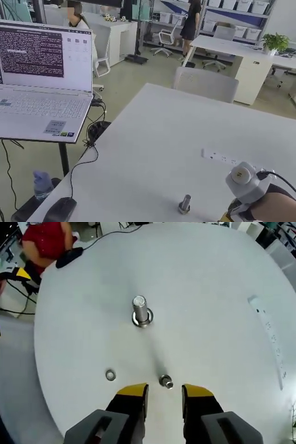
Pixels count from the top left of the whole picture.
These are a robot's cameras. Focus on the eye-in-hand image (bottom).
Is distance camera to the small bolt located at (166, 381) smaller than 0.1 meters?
no
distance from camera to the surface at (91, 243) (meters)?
The surface at (91, 243) is at a depth of 0.316 meters.
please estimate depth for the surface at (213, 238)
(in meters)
Measured from the camera, the surface at (213, 238) is 0.311 meters away.
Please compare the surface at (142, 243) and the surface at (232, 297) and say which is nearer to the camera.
Between the surface at (142, 243) and the surface at (232, 297), the one that comes first in depth is the surface at (232, 297).
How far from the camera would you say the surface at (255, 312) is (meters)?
In camera coordinates, the surface at (255, 312) has a depth of 0.218 meters.
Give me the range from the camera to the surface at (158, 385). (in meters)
In this image, the depth of the surface at (158, 385) is roughly 0.187 meters.
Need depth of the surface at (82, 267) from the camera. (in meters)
The surface at (82, 267) sits 0.276 meters from the camera.
